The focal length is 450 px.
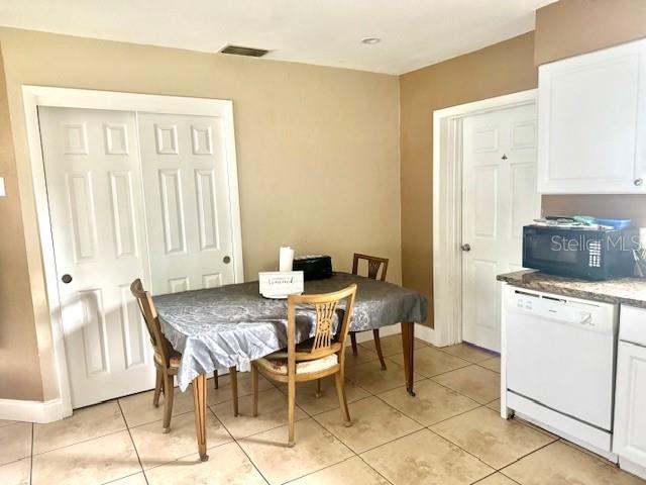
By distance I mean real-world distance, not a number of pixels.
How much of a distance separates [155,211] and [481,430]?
2.54 meters

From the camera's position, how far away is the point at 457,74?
3.58 meters

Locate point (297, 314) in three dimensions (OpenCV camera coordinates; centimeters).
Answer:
(-14, 41, 255)

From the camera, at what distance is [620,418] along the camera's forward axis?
214cm

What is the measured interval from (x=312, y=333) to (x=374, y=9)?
1.88 metres

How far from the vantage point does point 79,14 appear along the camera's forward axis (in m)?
2.52

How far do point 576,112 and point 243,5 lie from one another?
191 centimetres

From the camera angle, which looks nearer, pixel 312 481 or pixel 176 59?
pixel 312 481

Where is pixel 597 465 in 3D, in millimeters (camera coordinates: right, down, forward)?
(1364, 1108, 2262)

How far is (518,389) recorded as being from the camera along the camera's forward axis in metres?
2.63

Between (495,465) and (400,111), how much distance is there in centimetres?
301

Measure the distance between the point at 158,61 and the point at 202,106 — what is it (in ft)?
1.31

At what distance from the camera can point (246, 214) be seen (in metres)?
3.53

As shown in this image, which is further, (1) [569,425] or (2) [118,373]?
(2) [118,373]

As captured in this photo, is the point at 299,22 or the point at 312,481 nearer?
the point at 312,481

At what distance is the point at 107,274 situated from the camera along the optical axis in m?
3.09

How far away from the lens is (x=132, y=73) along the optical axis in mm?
3023

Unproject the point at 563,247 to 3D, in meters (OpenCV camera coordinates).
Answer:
(1.31, 0.02, 2.48)

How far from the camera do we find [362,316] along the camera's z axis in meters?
2.78

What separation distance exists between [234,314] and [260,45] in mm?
1878

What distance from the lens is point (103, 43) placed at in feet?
9.55
